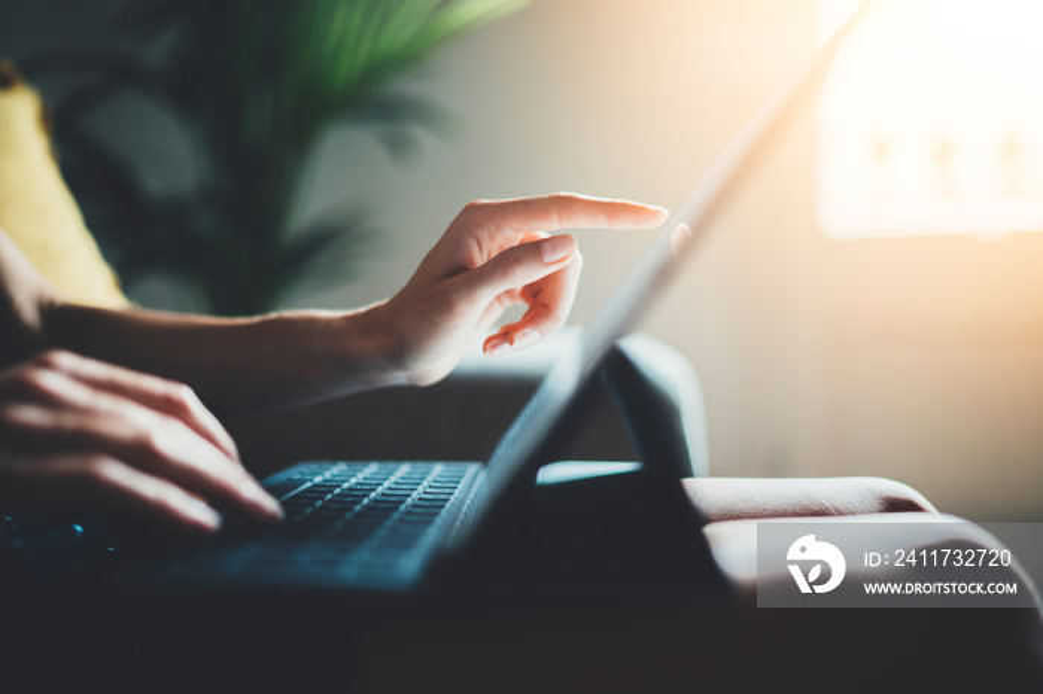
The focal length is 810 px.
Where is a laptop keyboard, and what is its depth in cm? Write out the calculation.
Location: (343, 527)
Opposite edges: (167, 572), (474, 474)
Apparent size = √((474 - 167)² + (572 - 474)²) = 322 px
True size ≈ 15.0 cm
Distance from the camera = focal length × true size / apparent size = 810 × 15.0 / 322 = 37.7 cm
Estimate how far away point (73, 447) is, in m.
0.35
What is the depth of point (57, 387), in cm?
35.7
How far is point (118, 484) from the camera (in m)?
0.33
